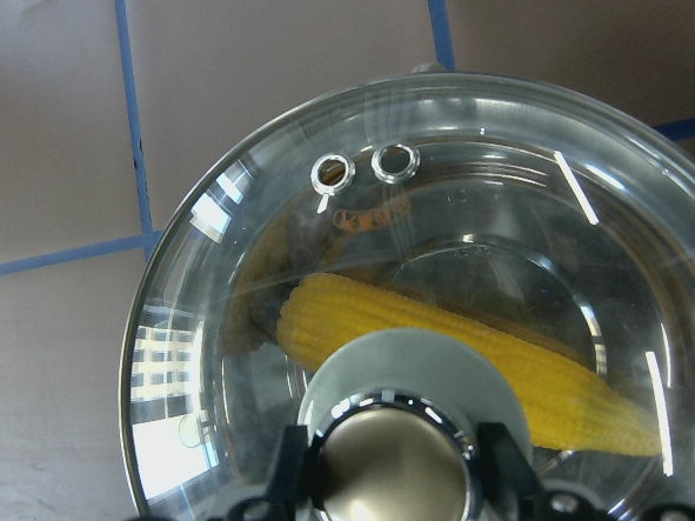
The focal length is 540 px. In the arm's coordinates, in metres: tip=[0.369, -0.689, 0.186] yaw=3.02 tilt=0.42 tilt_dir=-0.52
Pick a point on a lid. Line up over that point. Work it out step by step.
Lid: at (499, 214)
Where the gripper would land: (393, 453)
Offset right in the image: about 0.024 m
Offset up in the image: about 0.078 m
Image right, in the arm's axes = (cos(yaw), sin(yaw)) = (cos(3.02), sin(3.02)) = (-0.993, 0.121)
Image up, in the arm's axes = (-sin(yaw), cos(yaw)) = (-0.121, -0.993)
Move = offset right * image right + offset up * image up = 0.024 * (-0.993, 0.121) + 0.078 * (-0.121, -0.993) = (-0.033, -0.075) m
New position = tip + move = (0.369, -0.689) + (-0.033, -0.075) = (0.336, -0.764) m
Distance to move = sqrt((-0.033)^2 + (-0.075)^2) = 0.082 m
Lined up before the move (within 0.02 m)? 0.082 >= 0.02, so no
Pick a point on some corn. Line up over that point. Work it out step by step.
Corn: at (575, 412)
Where the gripper would land: (393, 453)
Offset right in the image: about 0.050 m
Offset up in the image: about -0.002 m
Image right, in the arm's axes = (cos(yaw), sin(yaw)) = (cos(3.02), sin(3.02)) = (-0.993, 0.121)
Image up, in the arm's axes = (-sin(yaw), cos(yaw)) = (-0.121, -0.993)
Move = offset right * image right + offset up * image up = 0.050 * (-0.993, 0.121) + (-0.002) * (-0.121, -0.993) = (-0.049, 0.008) m
New position = tip + move = (0.369, -0.689) + (-0.049, 0.008) = (0.320, -0.681) m
Distance to move = sqrt((-0.049)^2 + 0.008^2) = 0.050 m
Lined up before the move (within 0.02 m)? 0.050 >= 0.02, so no
